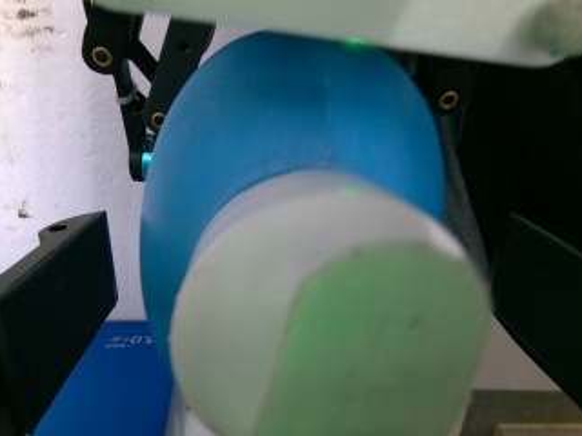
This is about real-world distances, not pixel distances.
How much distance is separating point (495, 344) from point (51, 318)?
0.398 metres

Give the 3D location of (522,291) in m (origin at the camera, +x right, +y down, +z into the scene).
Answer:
(0.051, 0.016, 0.090)

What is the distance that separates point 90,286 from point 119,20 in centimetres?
7.7

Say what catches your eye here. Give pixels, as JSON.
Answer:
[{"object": "white cap", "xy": [330, 315]}]

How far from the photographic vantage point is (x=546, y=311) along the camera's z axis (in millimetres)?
83

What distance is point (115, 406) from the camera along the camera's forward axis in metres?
0.216

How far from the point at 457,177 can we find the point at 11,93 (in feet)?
1.214

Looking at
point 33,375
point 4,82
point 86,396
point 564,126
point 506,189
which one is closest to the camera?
point 33,375

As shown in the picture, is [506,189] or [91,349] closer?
[91,349]

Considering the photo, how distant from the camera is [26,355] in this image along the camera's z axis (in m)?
0.063

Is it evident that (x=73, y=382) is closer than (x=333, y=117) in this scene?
No

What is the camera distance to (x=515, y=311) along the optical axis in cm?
9.2

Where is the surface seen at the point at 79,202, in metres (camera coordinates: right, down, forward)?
(-0.154, -0.011, 0.277)

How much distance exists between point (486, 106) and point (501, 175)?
62mm

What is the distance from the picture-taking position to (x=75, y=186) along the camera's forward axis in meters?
0.273

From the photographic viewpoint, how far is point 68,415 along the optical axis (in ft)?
0.674

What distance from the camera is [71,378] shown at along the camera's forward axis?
233mm

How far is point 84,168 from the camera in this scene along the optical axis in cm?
27.2
